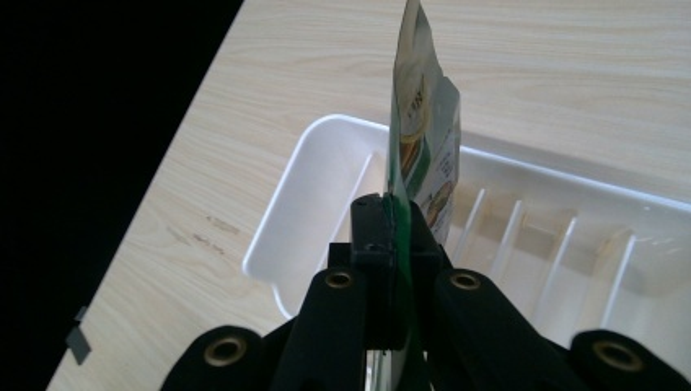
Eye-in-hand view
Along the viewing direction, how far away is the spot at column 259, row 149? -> approximately 380 millimeters
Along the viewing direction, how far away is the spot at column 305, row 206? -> approximately 257 millimeters
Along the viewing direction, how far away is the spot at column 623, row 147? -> approximately 239 millimeters
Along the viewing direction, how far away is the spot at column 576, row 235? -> approximately 222 millimeters
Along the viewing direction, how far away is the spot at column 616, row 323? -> approximately 212 millimeters
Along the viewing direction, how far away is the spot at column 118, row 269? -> approximately 424 millimeters
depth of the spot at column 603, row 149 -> approximately 244 millimeters
